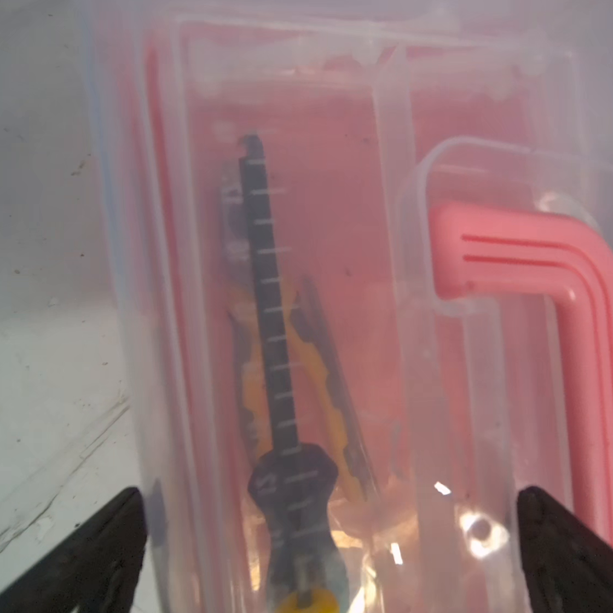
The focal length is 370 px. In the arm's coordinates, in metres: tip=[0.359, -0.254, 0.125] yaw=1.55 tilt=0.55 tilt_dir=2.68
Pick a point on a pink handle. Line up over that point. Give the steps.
Pink handle: pixel (499, 251)
Spot straight below the gripper: (289, 406)
Offset right in the picture ≈ 0.037 m
Offset up in the picture ≈ 0.062 m
Picture right, in the arm's axes = (cos(yaw), sin(yaw)) = (cos(1.55), sin(1.55)) = (0.021, 1.000)
Picture up, in the arm's axes = (-sin(yaw), cos(yaw)) = (-1.000, 0.021)
Move = offset right · picture right + offset up · picture up = 0.037 · (0.021, 1.000) + 0.062 · (-1.000, 0.021) = (-0.061, 0.038) m
Goal = tip + move = (0.359, -0.254) + (-0.061, 0.038) = (0.298, -0.216) m
Length of the move = √((-0.061)² + 0.038²) = 0.072 m
Lined up before the move (within 0.02 m)? 0.072 ≥ 0.02, so no
